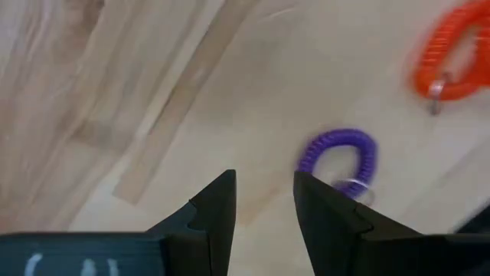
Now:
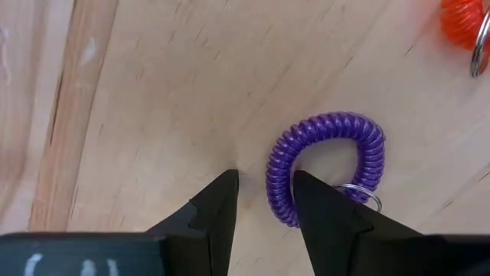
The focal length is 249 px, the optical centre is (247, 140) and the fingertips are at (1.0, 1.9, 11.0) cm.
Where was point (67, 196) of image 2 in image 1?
[149, 172]
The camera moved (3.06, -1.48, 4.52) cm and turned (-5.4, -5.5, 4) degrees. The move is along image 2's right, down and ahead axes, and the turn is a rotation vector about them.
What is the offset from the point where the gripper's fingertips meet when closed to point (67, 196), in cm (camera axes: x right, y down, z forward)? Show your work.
In image 1: (149, 172)
Lens distortion: small
Without the rotation = (149, 172) rotated by (5.4, 5.5, -4) degrees = (178, 153)
Disparity in x = 178 − 67 = 111 px
Pixels from centre = 178 − 247 = -69 px
Depth = (focal length × move right − pixels from centre × move ahead) ÷ disparity = (249 × 3.06 − (-69) × 4.52) ÷ 111 = (761.94 − (-311.88)) ÷ 111 = 1073.82 ÷ 111 = 9.7 cm
Right of the camera = (x − centre x) × depth ÷ focal length = (67 − 247) × 9.7 ÷ 249 = -7.0 cm
Down from the camera = (y − centre y) × depth ÷ focal length = (196 − 140) × 9.7 ÷ 249 = 2.2 cm
From the fingertips = (right, down, depth) − fingertips = (-7.0, 2.2, 9.7) − (1.0, 1.9, 11.0) = (-8.0, 0.3, -1.3) cm
If I closed now, would that point be between the fingertips? no
